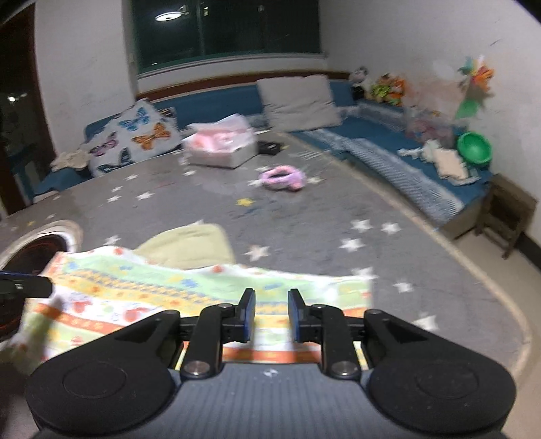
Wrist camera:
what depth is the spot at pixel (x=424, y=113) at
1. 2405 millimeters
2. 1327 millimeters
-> 2. 1327 millimeters
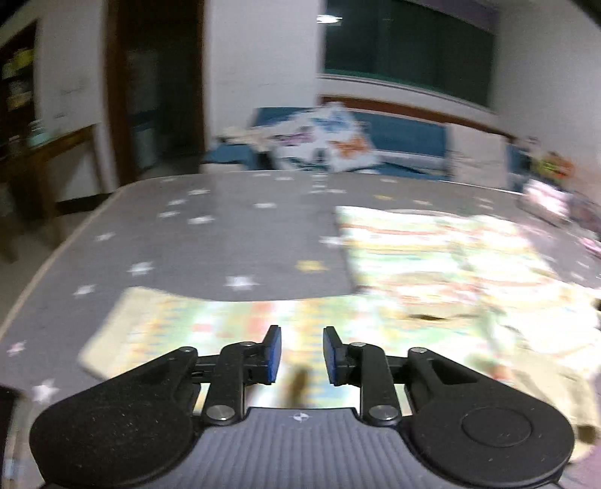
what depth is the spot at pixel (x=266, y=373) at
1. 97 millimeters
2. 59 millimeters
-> 1. 97 millimeters
